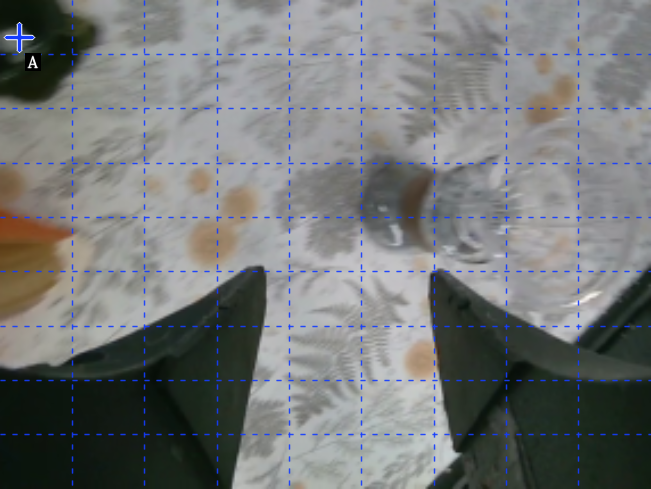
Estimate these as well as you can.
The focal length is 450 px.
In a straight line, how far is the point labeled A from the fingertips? I estimate 345 mm.
